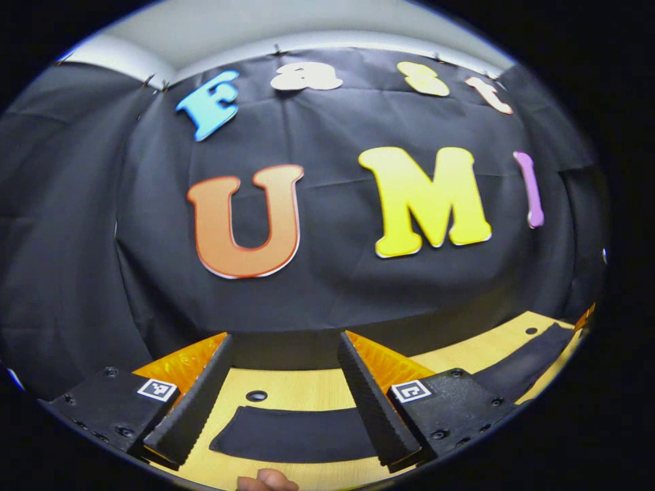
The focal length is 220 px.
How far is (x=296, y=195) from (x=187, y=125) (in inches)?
20.49

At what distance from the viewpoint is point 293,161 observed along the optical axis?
51.2 cm

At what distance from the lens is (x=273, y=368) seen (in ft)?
1.720

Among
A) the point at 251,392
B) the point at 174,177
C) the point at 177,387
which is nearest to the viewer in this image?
the point at 177,387

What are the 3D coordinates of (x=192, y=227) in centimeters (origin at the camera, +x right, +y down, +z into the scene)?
(-35.0, -5.6, 49.3)

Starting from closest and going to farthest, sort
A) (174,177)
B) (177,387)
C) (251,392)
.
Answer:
(177,387) → (251,392) → (174,177)

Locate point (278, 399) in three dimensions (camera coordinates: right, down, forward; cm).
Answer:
(-9.6, 40.8, 38.2)

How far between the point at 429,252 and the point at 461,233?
4.58 inches

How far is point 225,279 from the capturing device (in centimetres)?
48.3

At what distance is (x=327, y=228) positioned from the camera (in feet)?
1.609

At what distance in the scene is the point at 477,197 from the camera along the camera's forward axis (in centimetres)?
48.9

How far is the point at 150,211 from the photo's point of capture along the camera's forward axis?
18.23 inches

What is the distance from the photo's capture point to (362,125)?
0.523 meters

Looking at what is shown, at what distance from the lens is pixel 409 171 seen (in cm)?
48.7

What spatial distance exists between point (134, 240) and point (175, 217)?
164mm

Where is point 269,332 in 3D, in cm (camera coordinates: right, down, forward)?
(-14.1, 25.1, 49.7)

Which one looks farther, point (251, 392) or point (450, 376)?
point (251, 392)

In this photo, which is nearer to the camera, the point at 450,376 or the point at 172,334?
the point at 450,376

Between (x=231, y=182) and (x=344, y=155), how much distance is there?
29.7 cm

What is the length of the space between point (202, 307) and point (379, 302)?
1.475 feet

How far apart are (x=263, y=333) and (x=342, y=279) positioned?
0.256 meters

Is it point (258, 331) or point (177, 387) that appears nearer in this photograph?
point (177, 387)

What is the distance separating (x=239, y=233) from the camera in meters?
0.494
